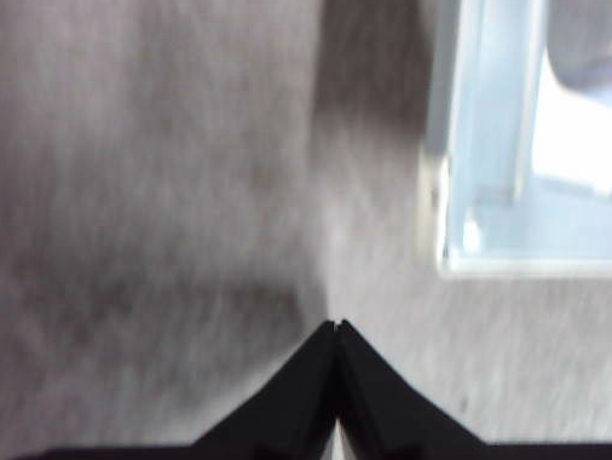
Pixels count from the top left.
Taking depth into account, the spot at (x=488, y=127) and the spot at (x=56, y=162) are 5.0 inches apart.
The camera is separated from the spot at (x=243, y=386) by 5.0 inches.
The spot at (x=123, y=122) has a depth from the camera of 4.1 inches.
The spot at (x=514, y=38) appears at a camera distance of 6.9 inches.
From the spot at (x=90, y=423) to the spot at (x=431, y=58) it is 4.9 inches.
